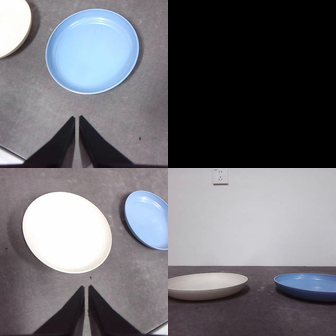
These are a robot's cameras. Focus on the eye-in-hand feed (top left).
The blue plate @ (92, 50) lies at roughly 36.2 centimeters from the camera.
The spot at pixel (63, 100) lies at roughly 34.6 centimeters from the camera.
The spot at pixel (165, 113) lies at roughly 30.3 centimeters from the camera.
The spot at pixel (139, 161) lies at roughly 28.9 centimeters from the camera.
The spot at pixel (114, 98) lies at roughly 32.9 centimeters from the camera.
